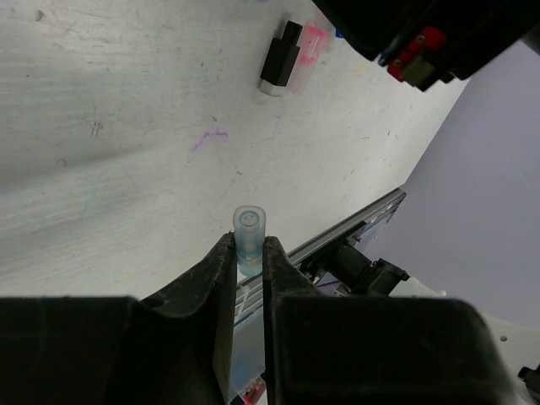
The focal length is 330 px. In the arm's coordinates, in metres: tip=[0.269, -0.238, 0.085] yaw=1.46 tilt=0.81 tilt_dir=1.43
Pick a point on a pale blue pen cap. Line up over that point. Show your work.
Pale blue pen cap: pixel (250, 218)
Spot straight below the gripper: (161, 166)
Error right in the picture ≈ -0.003 m
Error up in the picture ≈ 0.024 m, ignoring height (the point only appears below the landing spot because of the viewpoint)
Picture right, in the arm's axes = (cos(yaw), sin(yaw)) = (cos(1.46), sin(1.46)) = (0.111, 0.994)
Picture up, in the arm's axes = (-sin(yaw), cos(yaw)) = (-0.994, 0.111)
Move = error right × picture right + error up × picture up = -0.003 × (0.111, 0.994) + 0.024 × (-0.994, 0.111) = (-0.024, 0.000) m
Target = tip + move = (0.269, -0.238) + (-0.024, 0.000) = (0.245, -0.238) m
Length of the move = √((-0.024)² + 0.000²) = 0.024 m
Lined up before moving (within 0.02 m)? 0.024 ≥ 0.02, so no
